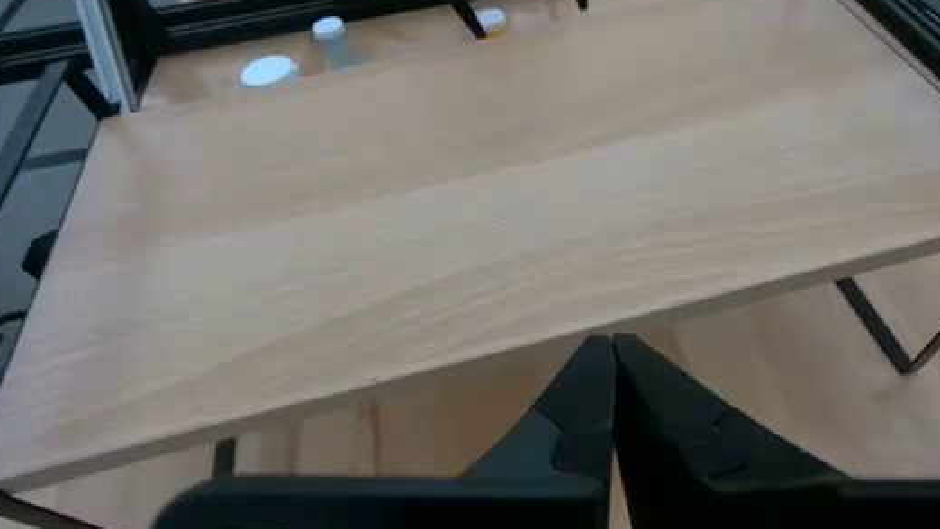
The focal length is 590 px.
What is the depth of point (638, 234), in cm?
22.3
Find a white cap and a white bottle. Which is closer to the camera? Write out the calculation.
White cap: at (271, 63), depth ≈ 43.6 cm
White bottle: at (330, 38), depth ≈ 51.0 cm
Compare the depths: 43.6 < 51.0
Answer: white cap
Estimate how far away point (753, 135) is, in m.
0.252
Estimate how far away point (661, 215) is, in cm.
22.9
